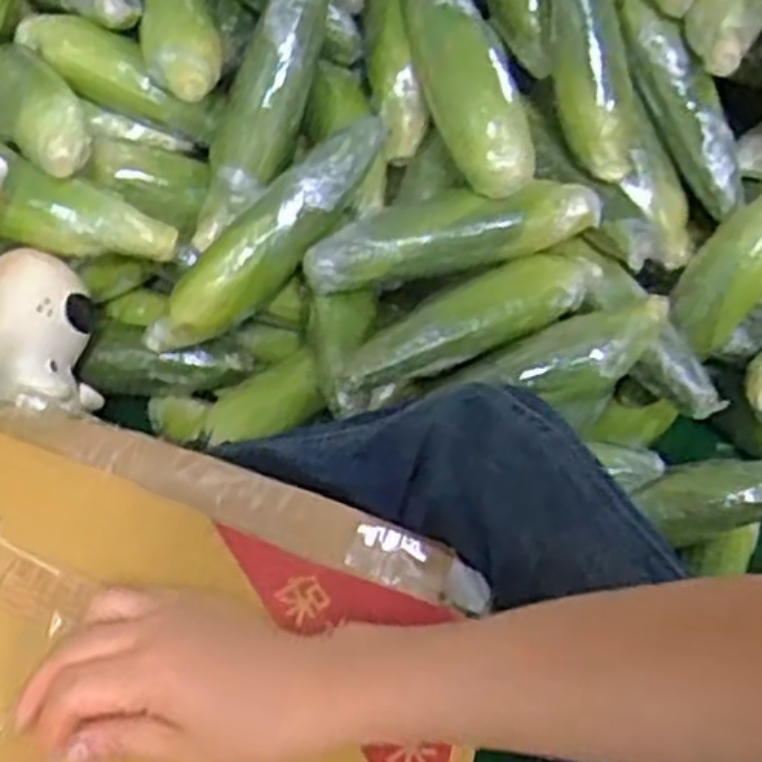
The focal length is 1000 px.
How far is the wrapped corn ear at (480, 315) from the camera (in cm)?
81.3
